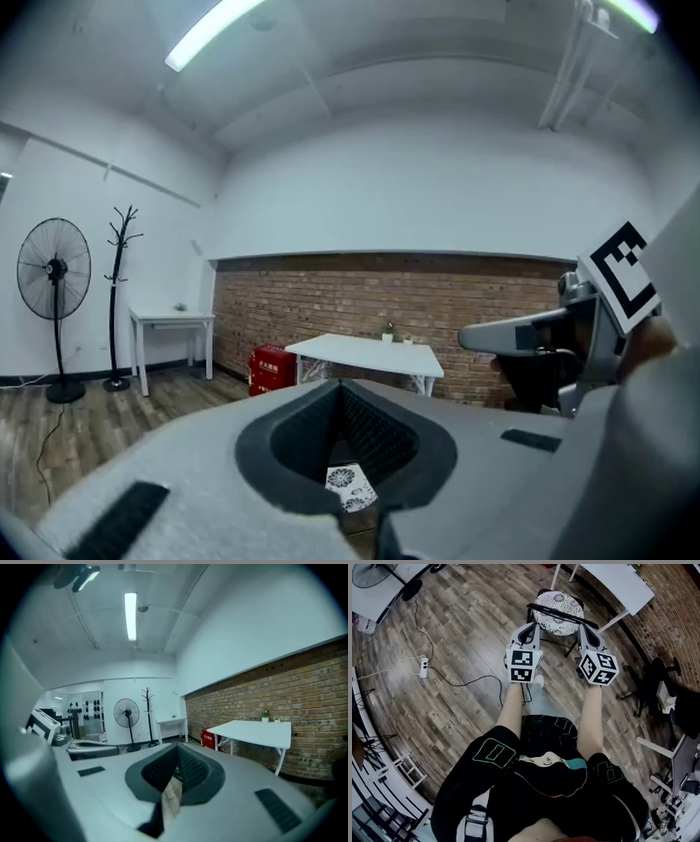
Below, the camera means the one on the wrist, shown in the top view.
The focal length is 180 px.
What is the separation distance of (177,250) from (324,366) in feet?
6.95

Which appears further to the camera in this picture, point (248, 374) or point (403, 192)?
point (248, 374)

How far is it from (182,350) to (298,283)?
1.81m

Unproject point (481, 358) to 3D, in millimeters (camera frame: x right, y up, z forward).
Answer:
(978, -567, 1131)

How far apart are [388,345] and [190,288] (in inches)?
92.25

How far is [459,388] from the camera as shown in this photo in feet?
3.75

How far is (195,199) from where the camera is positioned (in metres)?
1.78

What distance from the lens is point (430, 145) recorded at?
1327 mm

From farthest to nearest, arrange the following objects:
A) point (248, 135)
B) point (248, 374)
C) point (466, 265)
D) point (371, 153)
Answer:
point (248, 135)
point (248, 374)
point (371, 153)
point (466, 265)

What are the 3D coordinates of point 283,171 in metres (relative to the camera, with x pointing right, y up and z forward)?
(-0.706, 1.186, 1.762)

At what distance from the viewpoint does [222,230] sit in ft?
6.36

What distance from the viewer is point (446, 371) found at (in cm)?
119.6

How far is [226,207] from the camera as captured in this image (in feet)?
6.50

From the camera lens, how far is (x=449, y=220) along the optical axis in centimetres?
121.4

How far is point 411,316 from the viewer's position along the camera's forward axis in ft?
4.37

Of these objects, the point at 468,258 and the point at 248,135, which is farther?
the point at 248,135

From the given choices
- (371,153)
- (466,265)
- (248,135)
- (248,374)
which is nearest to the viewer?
(466,265)

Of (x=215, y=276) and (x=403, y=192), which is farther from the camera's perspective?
(x=215, y=276)

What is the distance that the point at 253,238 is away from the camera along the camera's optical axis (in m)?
1.74

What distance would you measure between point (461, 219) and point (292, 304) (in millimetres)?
1571

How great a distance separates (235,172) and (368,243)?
7.142 feet

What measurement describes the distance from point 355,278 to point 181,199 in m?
2.27

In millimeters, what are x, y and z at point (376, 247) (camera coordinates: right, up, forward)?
(199, 244, 1348)
